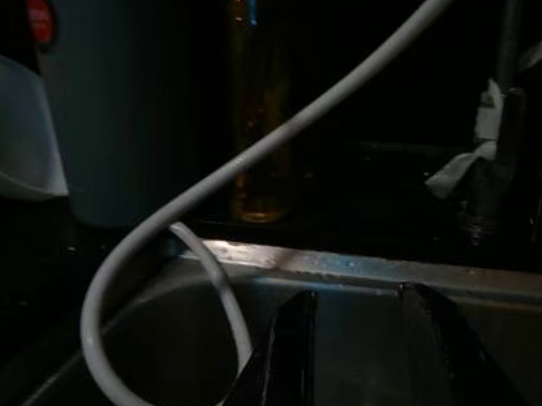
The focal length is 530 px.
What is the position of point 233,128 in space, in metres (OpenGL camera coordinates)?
(-0.027, 0.059, -0.424)

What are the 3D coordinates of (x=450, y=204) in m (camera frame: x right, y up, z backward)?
(0.163, -0.002, -0.453)

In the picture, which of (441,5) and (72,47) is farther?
(72,47)

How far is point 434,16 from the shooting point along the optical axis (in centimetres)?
28.9

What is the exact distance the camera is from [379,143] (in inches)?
18.85

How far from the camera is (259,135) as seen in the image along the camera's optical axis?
16.50 inches

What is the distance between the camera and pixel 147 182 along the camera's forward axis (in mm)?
421

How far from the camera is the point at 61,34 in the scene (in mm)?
380

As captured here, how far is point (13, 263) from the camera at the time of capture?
1.264 feet

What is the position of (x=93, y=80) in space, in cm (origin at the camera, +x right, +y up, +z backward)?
(-12.5, 8.7, -38.9)

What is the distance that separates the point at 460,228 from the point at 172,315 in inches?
9.63

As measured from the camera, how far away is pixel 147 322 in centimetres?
38.7

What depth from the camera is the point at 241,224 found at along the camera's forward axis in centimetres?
44.9

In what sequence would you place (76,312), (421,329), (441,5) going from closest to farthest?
(421,329)
(441,5)
(76,312)

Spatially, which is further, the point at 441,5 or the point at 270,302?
the point at 270,302

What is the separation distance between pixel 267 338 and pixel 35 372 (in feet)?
0.865

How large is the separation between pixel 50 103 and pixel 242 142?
150 millimetres

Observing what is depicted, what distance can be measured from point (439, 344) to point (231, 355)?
0.346m

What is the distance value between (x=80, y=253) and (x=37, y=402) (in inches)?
5.00

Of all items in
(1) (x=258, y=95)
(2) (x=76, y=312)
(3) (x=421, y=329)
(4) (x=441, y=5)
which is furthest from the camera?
(1) (x=258, y=95)

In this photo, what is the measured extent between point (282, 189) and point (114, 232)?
0.143 m

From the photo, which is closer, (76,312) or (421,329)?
(421,329)

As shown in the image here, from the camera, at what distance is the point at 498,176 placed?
14.56 inches
